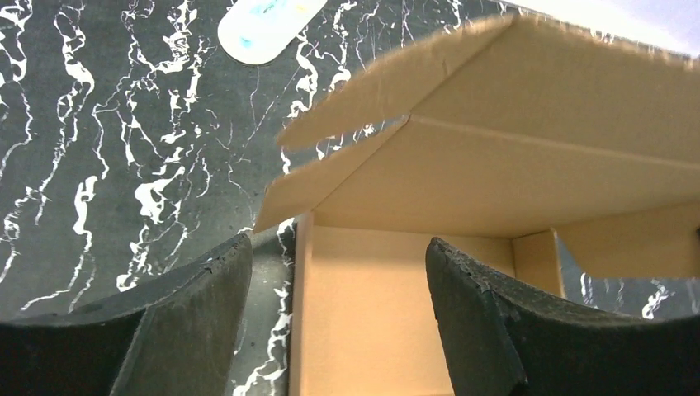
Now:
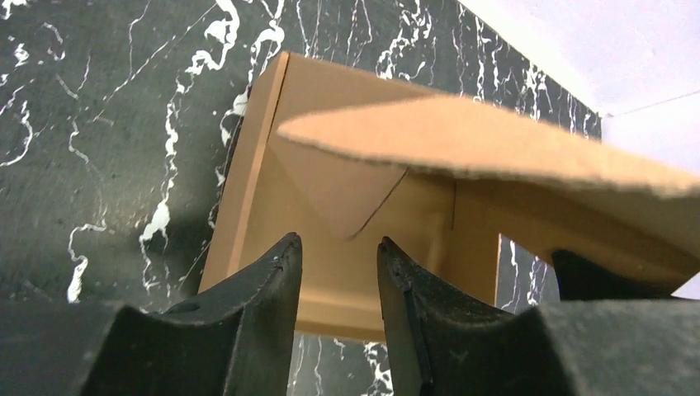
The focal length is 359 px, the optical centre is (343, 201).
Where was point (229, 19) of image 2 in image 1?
[310, 74]
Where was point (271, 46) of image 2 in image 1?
[342, 84]
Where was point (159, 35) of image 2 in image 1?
[268, 98]
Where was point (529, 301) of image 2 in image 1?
hidden
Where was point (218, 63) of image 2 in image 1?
[307, 106]
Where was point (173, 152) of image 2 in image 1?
[289, 172]
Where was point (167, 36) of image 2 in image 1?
[273, 97]
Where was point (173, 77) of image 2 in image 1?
[281, 123]
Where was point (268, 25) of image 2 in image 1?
[338, 70]
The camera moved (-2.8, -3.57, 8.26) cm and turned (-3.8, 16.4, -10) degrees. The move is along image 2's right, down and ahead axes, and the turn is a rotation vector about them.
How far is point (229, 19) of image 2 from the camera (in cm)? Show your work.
Match in image 1: (310, 74)
Lens distortion: small
With the camera's turn undone = (310, 74) rotated by (3.8, -16.4, 10) degrees = (226, 24)
Parallax in y = 24 - 19 = 5 px, too small to triangulate
Depth: about 28.7 cm
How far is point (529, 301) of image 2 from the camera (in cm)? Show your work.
Match in image 1: hidden, so can't triangulate
Depth: about 48.5 cm
